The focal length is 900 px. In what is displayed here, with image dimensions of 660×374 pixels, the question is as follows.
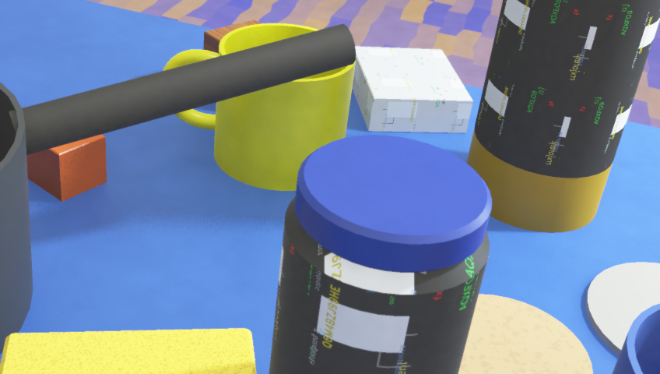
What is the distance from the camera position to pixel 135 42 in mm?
717

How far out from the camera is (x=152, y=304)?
45.7cm

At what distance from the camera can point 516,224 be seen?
55.3cm

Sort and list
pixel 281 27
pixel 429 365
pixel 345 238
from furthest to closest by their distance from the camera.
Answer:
pixel 281 27 → pixel 429 365 → pixel 345 238

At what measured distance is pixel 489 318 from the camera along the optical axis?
0.471 m

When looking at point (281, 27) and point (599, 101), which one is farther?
point (281, 27)

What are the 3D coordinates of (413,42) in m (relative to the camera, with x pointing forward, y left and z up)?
(2.490, -0.232, 0.400)

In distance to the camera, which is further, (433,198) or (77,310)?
(77,310)

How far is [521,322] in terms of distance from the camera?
18.55 inches

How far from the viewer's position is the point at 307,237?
0.304 meters

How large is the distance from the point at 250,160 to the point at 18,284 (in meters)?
0.176

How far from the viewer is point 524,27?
0.501m

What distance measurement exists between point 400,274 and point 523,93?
253 millimetres

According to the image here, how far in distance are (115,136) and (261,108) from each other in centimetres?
11.9

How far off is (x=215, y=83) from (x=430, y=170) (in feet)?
0.522

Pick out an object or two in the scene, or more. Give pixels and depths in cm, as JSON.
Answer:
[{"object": "block", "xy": [69, 167], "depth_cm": 51.6}, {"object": "jar", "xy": [380, 260], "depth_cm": 28.7}, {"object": "box", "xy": [409, 91], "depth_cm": 63.5}]

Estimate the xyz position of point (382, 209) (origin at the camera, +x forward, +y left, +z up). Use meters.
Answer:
(0.294, -0.017, -0.007)

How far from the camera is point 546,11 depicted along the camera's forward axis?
486 mm
